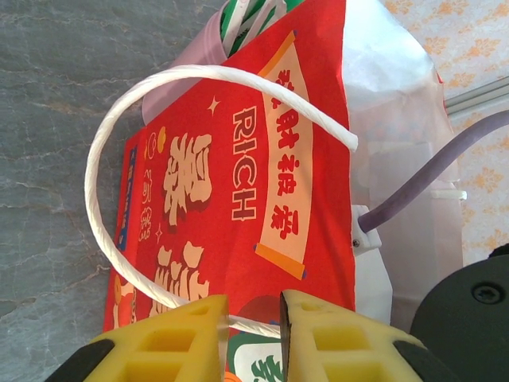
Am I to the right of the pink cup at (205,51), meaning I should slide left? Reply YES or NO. YES
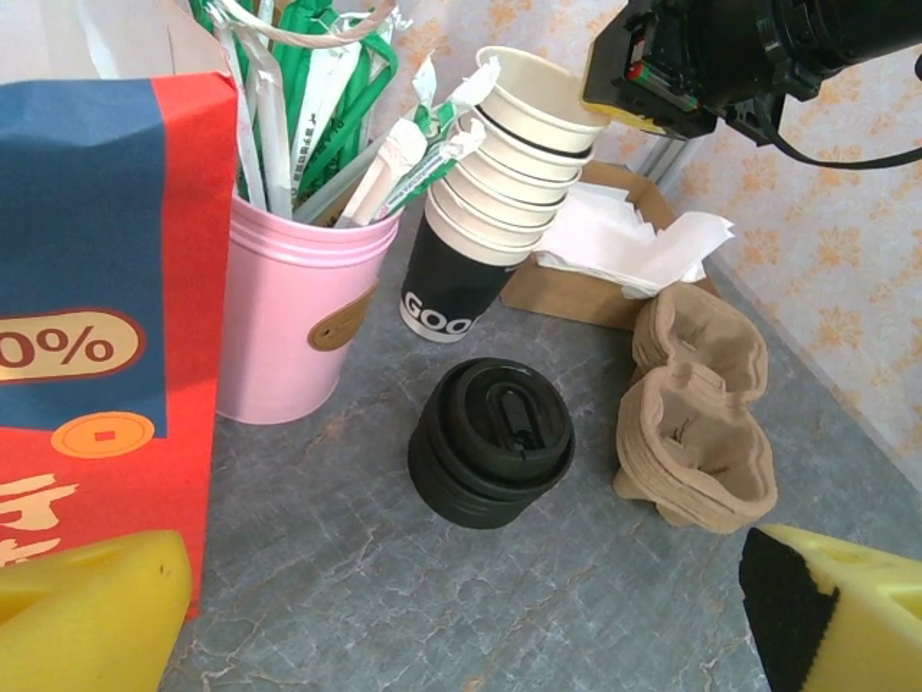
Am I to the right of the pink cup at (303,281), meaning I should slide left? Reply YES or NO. YES
